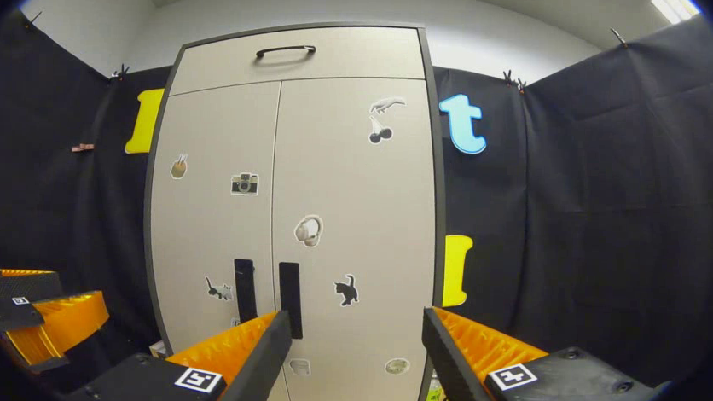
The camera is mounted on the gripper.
Please tell me the depth of pixel (173, 288) as seen from the camera. (Unit: inches) Tell me briefly.
Answer: 16.0 inches from the camera.
Which is the closer of the two, pixel (472, 171) or pixel (547, 22)? Tell me briefly.
Answer: That's pixel (472, 171).
whats closer to the camera pixel (340, 243) or pixel (321, 4)
Tell me briefly.
Answer: The closer one is pixel (340, 243).
Estimate how far from the lens pixel (311, 268) is. (Unit: inches) Tell me briefly.
Answer: I'd estimate 15.7 inches.
What's the range from the camera to pixel (290, 1) (inches)? Tell me briefly.
Answer: Roughly 46.3 inches.
How far does pixel (311, 268) sit from pixel (173, 288) (inches)? Tell me briefly.
Answer: Best guess: 11.2 inches.
I want to know how far pixel (472, 171) is from pixel (340, 243). (Unit: inches) Tell me briefly.
Answer: I get 29.9 inches.
